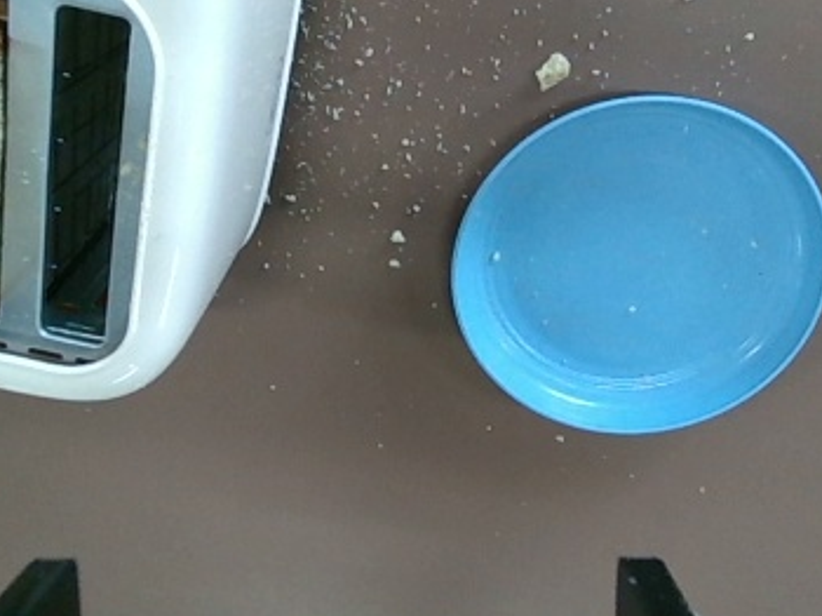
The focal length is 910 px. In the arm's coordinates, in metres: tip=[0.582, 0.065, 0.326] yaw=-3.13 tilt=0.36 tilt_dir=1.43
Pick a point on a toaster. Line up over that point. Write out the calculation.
Toaster: pixel (193, 15)
Where the gripper would land: (424, 75)
Gap right in the picture ≈ -0.069 m
Gap up in the picture ≈ 0.065 m
Picture right, in the arm's axes = (cos(yaw), sin(yaw)) = (cos(-3.13), sin(-3.13)) = (-1.000, -0.012)
Picture up, in the arm's axes = (-sin(yaw), cos(yaw)) = (0.012, -1.000)
Move = gap right × picture right + gap up × picture up = -0.069 × (-1.000, -0.012) + 0.065 × (0.012, -1.000) = (0.070, -0.064) m
Goal = tip + move = (0.582, 0.065) + (0.070, -0.064) = (0.652, 0.001) m
Length of the move = √(0.070² + (-0.064)²) = 0.095 m
Lined up before moving (within 0.02 m)? 0.095 ≥ 0.02, so no
